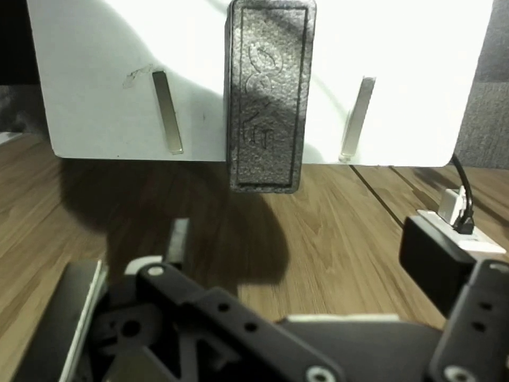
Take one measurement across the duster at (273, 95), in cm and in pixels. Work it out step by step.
Real span ~ 5.1 cm
Edges: (225, 93), (307, 97)
Span in the image = sqrt((307 - 225)**2 + (97 - 93)**2) = 82 px
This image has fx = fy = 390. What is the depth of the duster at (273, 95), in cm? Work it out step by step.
Distance = focal length * real span / span in the image = 390 * 5.1 / 82 = 24.3 cm
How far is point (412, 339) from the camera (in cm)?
9.0
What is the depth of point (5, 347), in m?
0.378
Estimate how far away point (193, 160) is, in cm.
30.3
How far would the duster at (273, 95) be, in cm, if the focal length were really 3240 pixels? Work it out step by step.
Distance = focal length * real span / span in the image = 3240 * 5.1 / 82 = 201.5 cm
